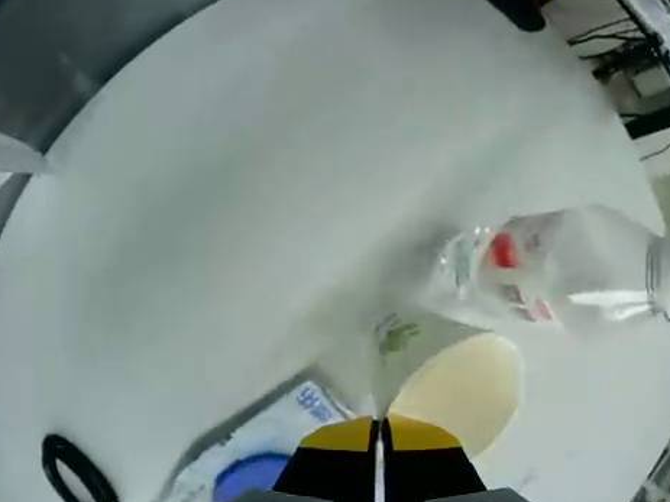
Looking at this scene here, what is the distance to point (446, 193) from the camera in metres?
0.214

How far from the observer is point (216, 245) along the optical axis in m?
0.190

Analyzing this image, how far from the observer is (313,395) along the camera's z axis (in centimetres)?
18.0

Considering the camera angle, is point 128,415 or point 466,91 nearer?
point 128,415

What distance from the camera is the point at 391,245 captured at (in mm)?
206

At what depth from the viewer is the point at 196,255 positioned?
0.616 ft

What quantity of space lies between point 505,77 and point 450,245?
19.4cm

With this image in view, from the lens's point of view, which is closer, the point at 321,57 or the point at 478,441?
the point at 478,441

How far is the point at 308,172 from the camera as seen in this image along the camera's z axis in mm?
201

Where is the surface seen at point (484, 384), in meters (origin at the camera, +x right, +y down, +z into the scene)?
(0.060, 0.054, 0.105)

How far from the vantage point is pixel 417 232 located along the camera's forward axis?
0.687 ft

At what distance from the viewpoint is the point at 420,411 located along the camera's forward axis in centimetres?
10.4

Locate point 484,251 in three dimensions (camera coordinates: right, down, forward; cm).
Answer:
(8.2, -0.1, 15.5)

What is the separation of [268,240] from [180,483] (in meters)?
0.195

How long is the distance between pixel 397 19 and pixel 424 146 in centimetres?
13.8

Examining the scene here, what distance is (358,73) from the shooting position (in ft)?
0.689

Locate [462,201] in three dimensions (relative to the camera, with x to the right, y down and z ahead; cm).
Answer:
(9.5, -3.9, 21.6)

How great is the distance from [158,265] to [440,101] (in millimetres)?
244

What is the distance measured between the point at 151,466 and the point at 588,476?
0.548m

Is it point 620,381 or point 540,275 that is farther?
point 620,381

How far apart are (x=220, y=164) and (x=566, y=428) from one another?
0.423m

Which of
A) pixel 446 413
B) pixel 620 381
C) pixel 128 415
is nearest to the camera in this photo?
pixel 446 413

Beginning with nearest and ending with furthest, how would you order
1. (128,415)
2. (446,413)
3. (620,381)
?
(446,413) < (128,415) < (620,381)
